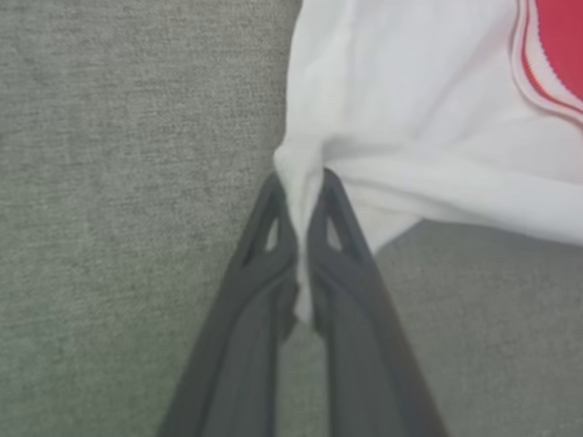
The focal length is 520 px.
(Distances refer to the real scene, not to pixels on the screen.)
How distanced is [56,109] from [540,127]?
138mm

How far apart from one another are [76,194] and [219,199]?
35mm

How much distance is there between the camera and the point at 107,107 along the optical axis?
133 millimetres

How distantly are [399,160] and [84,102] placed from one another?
0.270 feet

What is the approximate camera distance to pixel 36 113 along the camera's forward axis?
130mm

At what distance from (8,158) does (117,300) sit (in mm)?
44

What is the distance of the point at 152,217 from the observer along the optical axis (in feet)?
0.432

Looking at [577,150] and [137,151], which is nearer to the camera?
[137,151]

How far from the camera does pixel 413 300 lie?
0.144 m

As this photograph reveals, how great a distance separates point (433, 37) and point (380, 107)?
0.032 metres

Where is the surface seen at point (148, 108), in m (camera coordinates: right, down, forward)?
(-0.038, -0.029, 0.135)

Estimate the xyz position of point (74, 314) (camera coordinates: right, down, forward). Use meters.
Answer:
(-0.050, 0.022, 0.126)

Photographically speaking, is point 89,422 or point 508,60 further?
point 508,60

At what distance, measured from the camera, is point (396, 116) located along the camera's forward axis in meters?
0.133

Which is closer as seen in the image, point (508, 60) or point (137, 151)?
point (137, 151)

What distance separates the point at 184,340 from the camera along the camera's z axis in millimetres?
130

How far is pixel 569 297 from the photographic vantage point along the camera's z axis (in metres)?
0.154

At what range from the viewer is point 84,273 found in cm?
12.7

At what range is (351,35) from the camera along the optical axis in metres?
0.134

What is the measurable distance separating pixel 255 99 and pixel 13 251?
0.230ft

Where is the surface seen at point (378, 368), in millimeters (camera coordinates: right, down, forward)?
(11, 18, 66)
